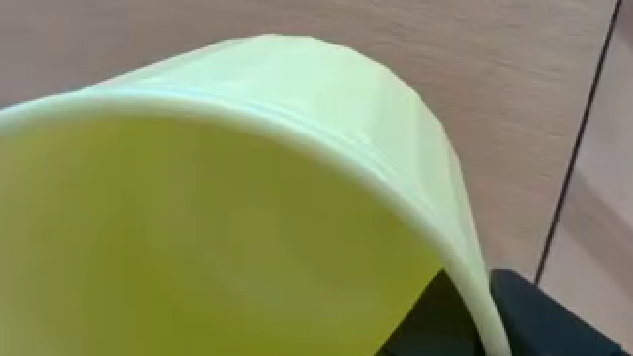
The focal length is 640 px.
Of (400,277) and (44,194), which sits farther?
(400,277)

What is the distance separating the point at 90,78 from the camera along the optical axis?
0.183m

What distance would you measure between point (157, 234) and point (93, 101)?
2.66 inches

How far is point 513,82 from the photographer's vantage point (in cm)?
18.2

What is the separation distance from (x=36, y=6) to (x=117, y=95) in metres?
0.116

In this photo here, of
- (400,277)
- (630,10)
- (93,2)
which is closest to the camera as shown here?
(400,277)

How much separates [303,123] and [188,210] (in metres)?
0.077

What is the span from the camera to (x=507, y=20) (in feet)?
0.584

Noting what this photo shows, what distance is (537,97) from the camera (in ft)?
0.600

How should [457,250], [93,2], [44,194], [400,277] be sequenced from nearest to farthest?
1. [457,250]
2. [44,194]
3. [400,277]
4. [93,2]

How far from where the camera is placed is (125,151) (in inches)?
5.28

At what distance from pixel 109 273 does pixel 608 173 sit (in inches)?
7.20

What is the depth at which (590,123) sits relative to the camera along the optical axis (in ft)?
0.747

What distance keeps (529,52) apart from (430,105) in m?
0.033

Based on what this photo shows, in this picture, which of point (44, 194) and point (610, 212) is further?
point (610, 212)

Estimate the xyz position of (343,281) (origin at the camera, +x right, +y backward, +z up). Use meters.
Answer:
(0.007, -0.149, -0.024)

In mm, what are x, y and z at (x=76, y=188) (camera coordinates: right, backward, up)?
(-42, -125, -2)

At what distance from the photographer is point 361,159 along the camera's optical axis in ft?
0.245

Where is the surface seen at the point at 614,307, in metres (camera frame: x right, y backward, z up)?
(0.122, -0.246, -0.054)

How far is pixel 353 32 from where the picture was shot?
0.179 meters

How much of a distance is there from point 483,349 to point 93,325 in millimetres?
80

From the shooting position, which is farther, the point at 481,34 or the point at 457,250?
the point at 481,34

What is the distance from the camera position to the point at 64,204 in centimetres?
12.3
